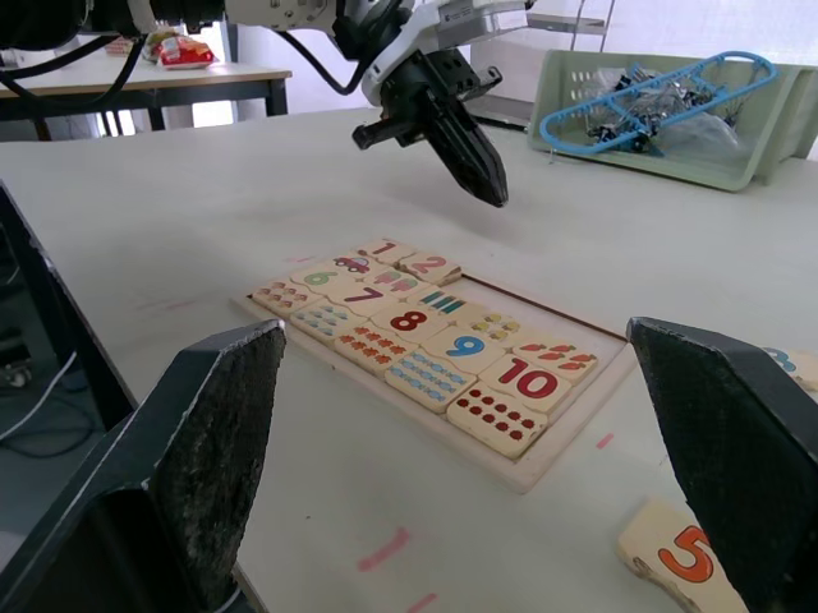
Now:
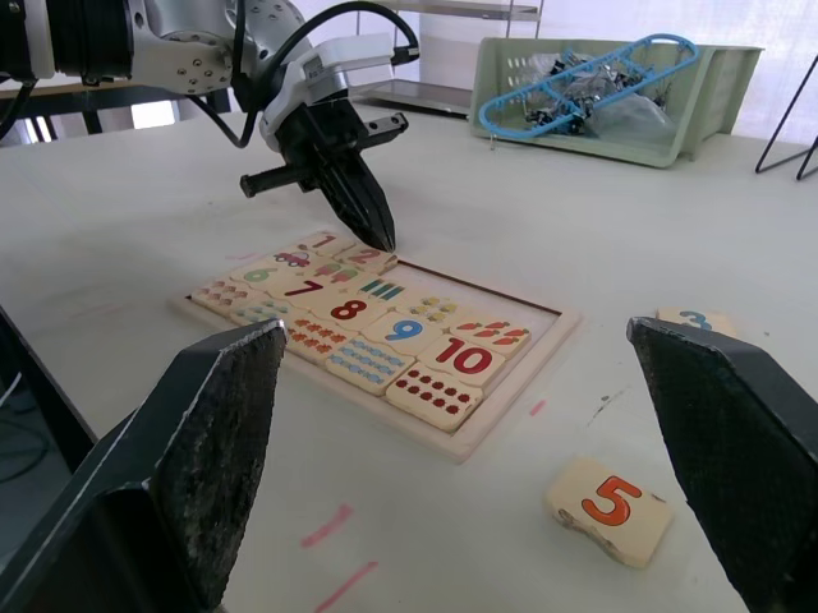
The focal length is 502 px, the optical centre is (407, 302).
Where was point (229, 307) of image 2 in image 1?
[289, 309]
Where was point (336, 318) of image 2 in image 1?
[396, 329]
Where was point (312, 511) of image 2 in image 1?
[371, 531]
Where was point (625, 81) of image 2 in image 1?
[694, 99]
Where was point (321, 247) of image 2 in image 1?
[381, 253]
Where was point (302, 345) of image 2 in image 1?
[361, 354]
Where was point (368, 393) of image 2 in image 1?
[429, 411]
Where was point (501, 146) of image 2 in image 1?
[561, 160]
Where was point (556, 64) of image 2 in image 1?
[622, 79]
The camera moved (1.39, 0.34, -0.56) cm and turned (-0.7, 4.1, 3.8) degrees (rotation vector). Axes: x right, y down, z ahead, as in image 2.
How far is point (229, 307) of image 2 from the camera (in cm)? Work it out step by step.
In image 1: (289, 309)
Lens distortion: small
With the camera's turn undone = (289, 309) rotated by (0.7, -4.1, -3.8) degrees = (251, 312)
Parallax in x = 251 - 229 = 22 px
Pixels from centre = 251 - 407 = -156 px
Depth = (focal length * move right - pixels from centre * move ahead) / parallax = (502 * 1.39 - (-156) * (-0.56)) / 22 = (697.78 - 87.36) / 22 = 610.42 / 22 = 27.7 cm
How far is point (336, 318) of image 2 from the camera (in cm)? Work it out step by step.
In image 1: (396, 329)
Lens distortion: small
With the camera's turn undone = (396, 329) rotated by (0.7, -4.1, -3.8) degrees = (362, 325)
Parallax in x = 362 - 336 = 26 px
Pixels from centre = 362 - 407 = -45 px
Depth = (focal length * move right - pixels from centre * move ahead) / parallax = (502 * 1.39 - (-45) * (-0.56)) / 26 = (697.78 - 25.2) / 26 = 672.58 / 26 = 25.9 cm
